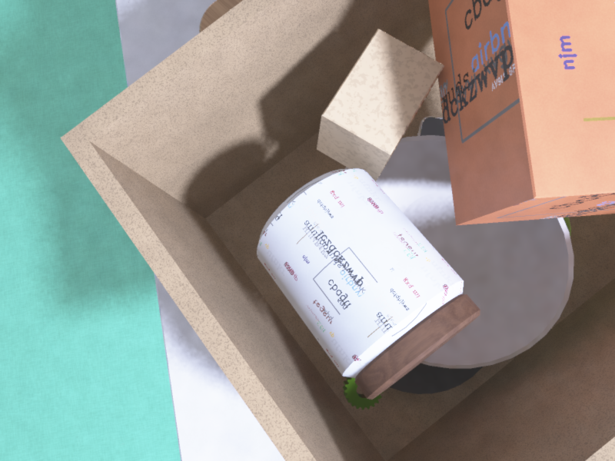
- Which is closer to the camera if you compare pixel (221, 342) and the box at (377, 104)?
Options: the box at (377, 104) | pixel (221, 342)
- pixel (221, 342)
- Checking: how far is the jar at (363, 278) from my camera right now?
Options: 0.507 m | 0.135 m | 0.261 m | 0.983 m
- 0.261 m
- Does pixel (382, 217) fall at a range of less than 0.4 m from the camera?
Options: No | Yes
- Yes
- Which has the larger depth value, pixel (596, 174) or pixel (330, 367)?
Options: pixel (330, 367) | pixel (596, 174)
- pixel (330, 367)
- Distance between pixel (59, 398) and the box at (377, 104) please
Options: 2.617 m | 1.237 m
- 1.237 m
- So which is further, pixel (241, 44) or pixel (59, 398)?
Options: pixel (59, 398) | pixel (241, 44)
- pixel (59, 398)
